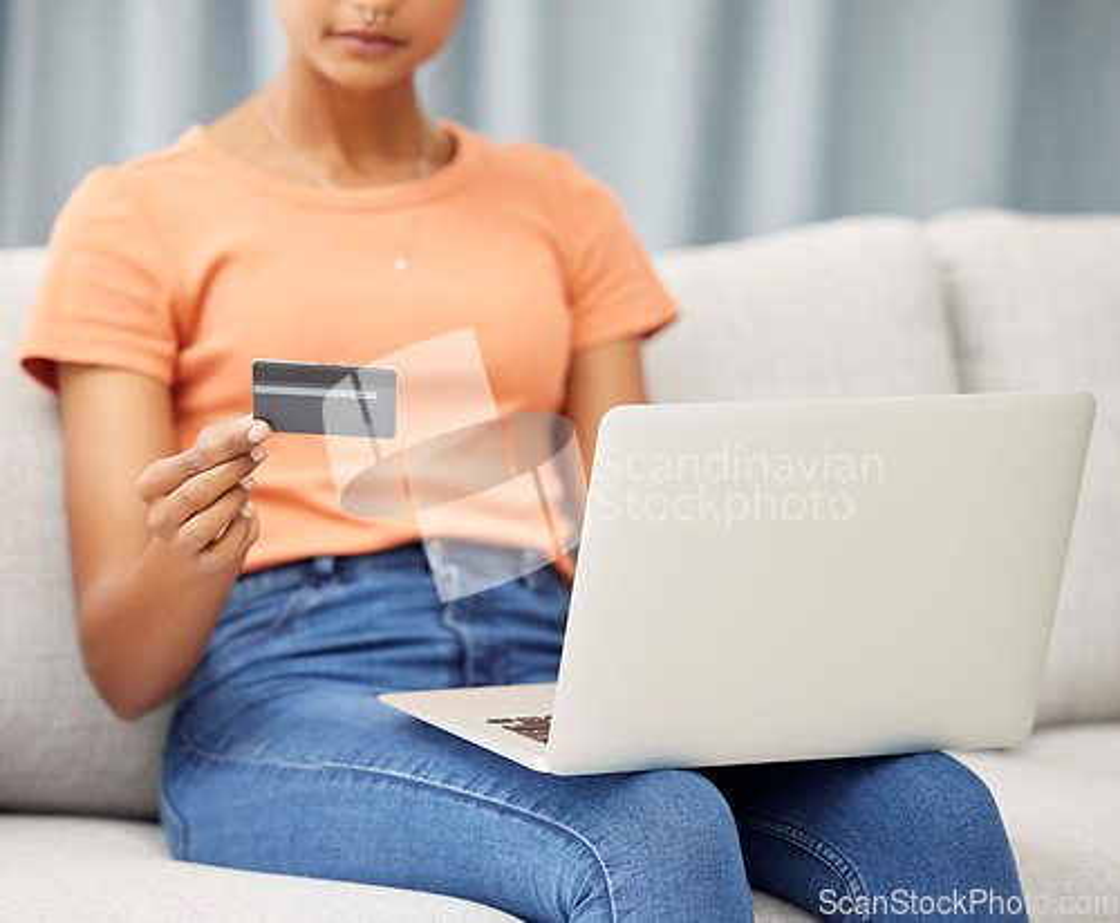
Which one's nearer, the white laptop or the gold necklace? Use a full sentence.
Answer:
In the depth comparison of the white laptop and the gold necklace, the closer one is the white laptop.
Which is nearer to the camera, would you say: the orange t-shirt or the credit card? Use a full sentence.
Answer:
Comparing the orange t-shirt with the credit card, the nearer to the camera is the credit card.
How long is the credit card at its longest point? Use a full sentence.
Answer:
The object referred to as the credit card is roughly 8 cm long.
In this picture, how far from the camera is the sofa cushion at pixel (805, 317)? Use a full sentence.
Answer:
The distance between the lens and the sofa cushion at pixel (805, 317) is 175 cm.
